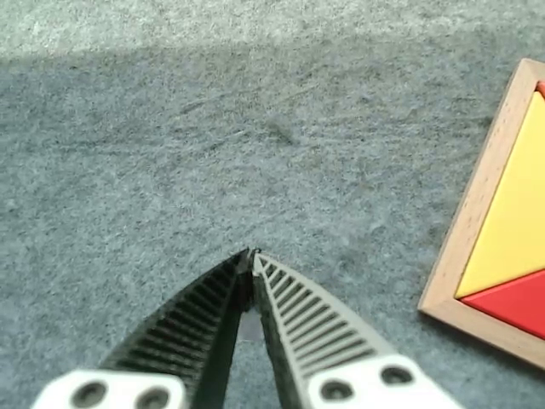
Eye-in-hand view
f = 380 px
Q: Tell me which of the surface at (404, 162) and the surface at (538, 267) sits nearer to the lens.
A: Pretty sure it's the surface at (538, 267).
Q: What's the distance from my viewpoint to the surface at (321, 227)?
A: Roughly 170 millimeters.
Q: Is the surface at (251, 388) or is the surface at (14, 160) the farther one from the camera?
A: The surface at (14, 160), by depth.
Q: Estimate the camera's range to the surface at (85, 94).
A: That's 210 millimeters.
Q: Looking at this photo, what's the depth of the surface at (370, 24)?
A: Estimated at 195 millimeters.
